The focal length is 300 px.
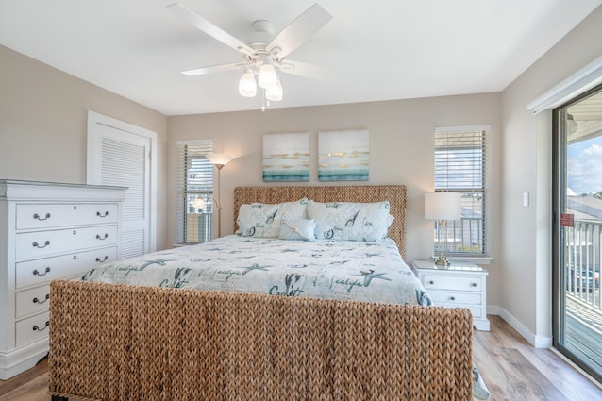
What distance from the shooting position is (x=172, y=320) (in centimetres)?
149

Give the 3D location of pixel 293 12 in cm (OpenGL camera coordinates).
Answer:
(-4, 119, -187)

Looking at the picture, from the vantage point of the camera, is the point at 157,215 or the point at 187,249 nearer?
the point at 187,249

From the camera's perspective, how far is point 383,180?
3.55 m

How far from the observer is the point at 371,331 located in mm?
1308

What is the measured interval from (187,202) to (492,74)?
3901mm

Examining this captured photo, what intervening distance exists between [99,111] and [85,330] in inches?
99.0

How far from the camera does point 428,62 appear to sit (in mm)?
2564

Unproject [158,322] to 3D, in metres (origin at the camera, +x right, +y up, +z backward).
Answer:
(-0.72, -0.62, -1.50)

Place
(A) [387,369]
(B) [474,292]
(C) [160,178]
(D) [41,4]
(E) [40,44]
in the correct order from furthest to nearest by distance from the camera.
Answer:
(C) [160,178], (B) [474,292], (E) [40,44], (D) [41,4], (A) [387,369]

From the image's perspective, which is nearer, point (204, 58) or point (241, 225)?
point (204, 58)

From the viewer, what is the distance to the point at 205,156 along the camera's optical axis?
4066mm

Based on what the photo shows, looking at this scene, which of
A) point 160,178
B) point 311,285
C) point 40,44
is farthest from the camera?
point 160,178

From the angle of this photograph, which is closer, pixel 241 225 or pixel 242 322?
pixel 242 322

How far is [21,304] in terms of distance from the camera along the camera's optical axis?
213 cm

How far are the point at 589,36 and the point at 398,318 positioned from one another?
2.24m

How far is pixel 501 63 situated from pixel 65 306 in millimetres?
3621

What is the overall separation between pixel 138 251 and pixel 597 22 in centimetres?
472

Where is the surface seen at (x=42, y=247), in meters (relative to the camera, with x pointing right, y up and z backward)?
(-1.97, -0.36, -2.27)

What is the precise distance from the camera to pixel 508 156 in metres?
3.06

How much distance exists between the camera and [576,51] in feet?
6.75

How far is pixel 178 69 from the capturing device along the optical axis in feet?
9.02

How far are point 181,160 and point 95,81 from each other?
4.60 ft
